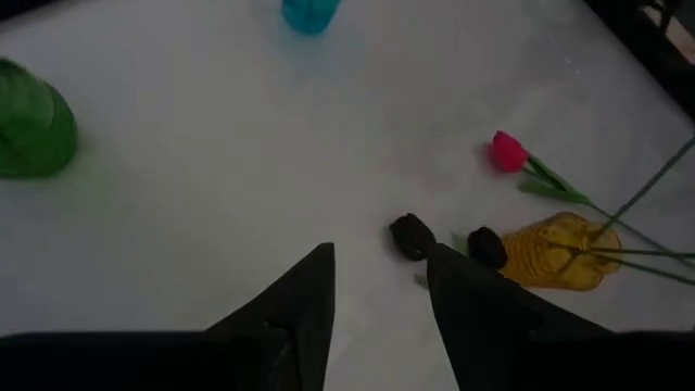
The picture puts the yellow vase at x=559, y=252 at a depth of thirty-one centimetres.
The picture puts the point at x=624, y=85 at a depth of fifty-five centimetres.
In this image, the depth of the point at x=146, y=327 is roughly twenty-seven centimetres.
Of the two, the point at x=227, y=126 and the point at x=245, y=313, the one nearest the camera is the point at x=245, y=313.
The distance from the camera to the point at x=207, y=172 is thirty-two centimetres.
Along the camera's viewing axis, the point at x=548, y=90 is forty-nine centimetres out.
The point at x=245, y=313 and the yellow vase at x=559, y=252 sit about thirty-two centimetres from each other.
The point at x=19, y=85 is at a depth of twenty-two centimetres.
